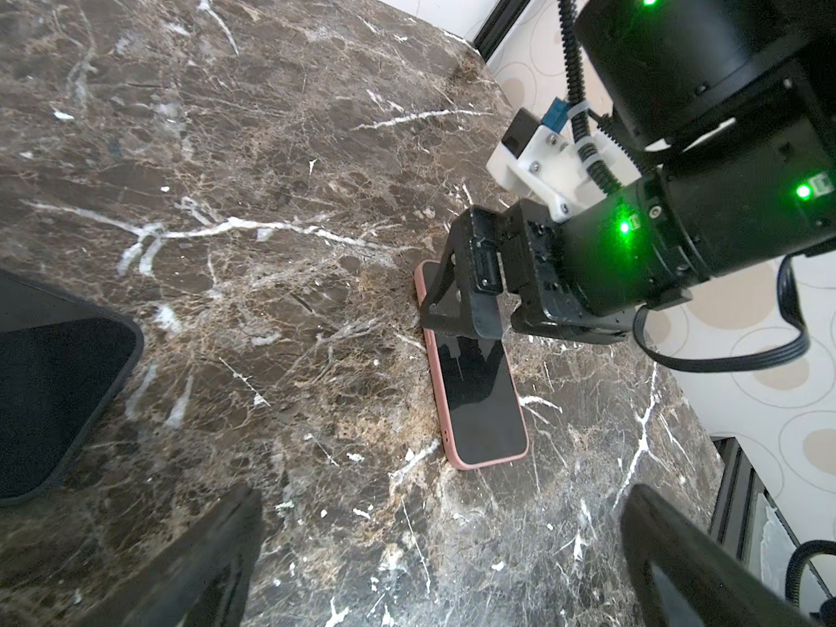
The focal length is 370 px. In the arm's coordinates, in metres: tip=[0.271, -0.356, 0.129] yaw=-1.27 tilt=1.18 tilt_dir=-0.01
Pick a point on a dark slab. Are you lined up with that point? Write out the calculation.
Dark slab: pixel (7, 371)
Spot straight below the gripper: (288, 543)
Error right in the picture: about -0.120 m
Error up in the picture: about 0.050 m
Picture right, in the arm's axes = (cos(yaw), sin(yaw)) = (cos(-1.27), sin(-1.27)) = (0.296, -0.955)
Picture up, in the arm's axes = (-sin(yaw), cos(yaw)) = (0.955, 0.296)
Move = error right * picture right + error up * picture up = -0.120 * (0.296, -0.955) + 0.050 * (0.955, 0.296) = (0.012, 0.129) m
Goal = tip + move = (0.271, -0.356) + (0.012, 0.129) = (0.283, -0.227) m
Length of the move = sqrt(0.012^2 + 0.129^2) = 0.130 m
Lined up (within 0.02 m)? 0.130 >= 0.02, so no
